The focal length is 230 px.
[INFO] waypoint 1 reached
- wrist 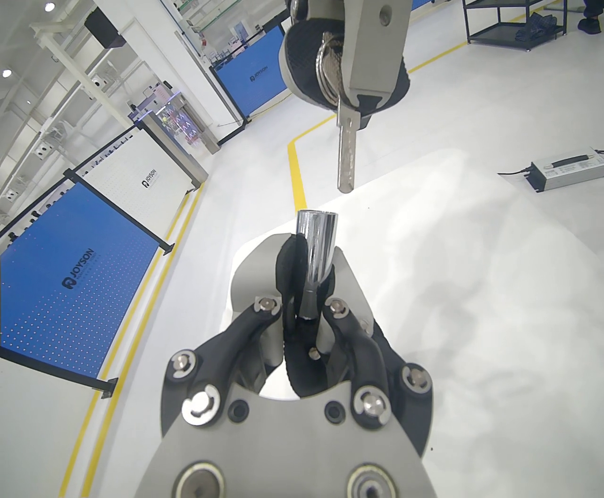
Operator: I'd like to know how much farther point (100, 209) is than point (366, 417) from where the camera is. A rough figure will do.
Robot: 80 inches
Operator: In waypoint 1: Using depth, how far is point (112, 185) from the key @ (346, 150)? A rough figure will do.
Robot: 118 inches
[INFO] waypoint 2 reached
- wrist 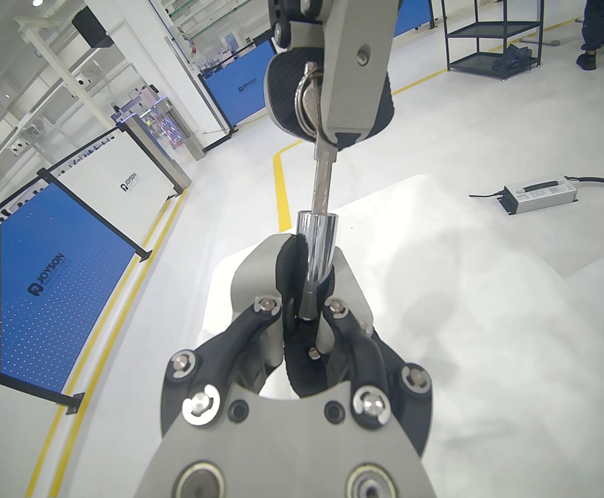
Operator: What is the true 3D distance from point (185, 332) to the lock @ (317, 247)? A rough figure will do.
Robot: 63 inches
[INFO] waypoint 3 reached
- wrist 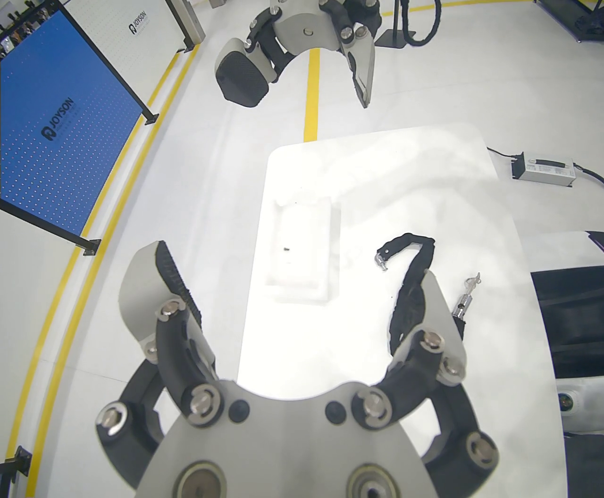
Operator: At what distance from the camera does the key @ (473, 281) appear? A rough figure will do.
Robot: 17 inches
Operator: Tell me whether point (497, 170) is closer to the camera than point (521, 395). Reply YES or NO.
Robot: NO
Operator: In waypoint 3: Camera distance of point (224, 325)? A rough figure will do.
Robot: 47 inches
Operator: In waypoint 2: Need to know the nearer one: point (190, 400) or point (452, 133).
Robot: point (190, 400)
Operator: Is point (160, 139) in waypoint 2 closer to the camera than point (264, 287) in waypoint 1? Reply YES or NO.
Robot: NO
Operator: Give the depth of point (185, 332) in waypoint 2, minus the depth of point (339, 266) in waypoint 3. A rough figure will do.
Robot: 36 inches
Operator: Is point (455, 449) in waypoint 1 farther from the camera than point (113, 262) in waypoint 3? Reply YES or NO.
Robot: NO
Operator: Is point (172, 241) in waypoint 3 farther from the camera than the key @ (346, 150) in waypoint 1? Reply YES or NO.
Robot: YES
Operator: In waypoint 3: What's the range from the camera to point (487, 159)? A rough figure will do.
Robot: 21 inches
